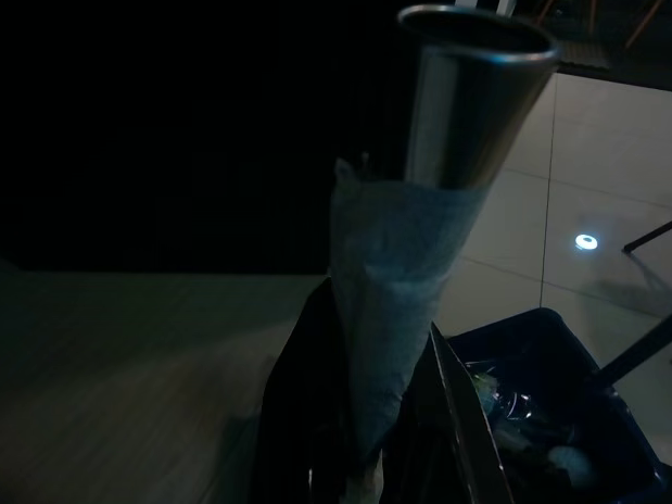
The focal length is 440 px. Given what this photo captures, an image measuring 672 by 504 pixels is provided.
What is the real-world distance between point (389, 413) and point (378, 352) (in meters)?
0.011

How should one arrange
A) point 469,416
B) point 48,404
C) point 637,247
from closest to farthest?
1. point 469,416
2. point 48,404
3. point 637,247

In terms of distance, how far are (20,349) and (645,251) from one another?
1378mm

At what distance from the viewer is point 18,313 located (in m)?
0.828

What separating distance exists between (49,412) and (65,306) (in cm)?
19.7

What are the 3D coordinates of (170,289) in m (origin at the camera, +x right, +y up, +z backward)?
(-0.330, -0.076, -0.875)

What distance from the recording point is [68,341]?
0.803 meters

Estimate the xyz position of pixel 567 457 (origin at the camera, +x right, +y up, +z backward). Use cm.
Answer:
(29.6, -26.3, -55.9)

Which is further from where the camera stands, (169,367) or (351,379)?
(169,367)

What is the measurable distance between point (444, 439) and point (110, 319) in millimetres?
892

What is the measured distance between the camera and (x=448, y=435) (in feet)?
0.202

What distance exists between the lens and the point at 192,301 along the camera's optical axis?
2.820 feet

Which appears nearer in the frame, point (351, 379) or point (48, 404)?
point (351, 379)

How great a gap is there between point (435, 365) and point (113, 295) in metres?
0.914

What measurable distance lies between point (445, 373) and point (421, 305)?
0.016 m

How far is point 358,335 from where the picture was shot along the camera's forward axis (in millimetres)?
64

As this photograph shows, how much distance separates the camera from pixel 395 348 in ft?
0.205

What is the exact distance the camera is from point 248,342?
807mm

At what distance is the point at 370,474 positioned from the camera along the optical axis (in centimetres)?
6.9

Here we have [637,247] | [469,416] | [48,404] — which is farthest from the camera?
[637,247]

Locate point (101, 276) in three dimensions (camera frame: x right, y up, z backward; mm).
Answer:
(-481, -50, -892)

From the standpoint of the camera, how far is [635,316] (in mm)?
913

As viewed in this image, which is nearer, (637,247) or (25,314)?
(25,314)
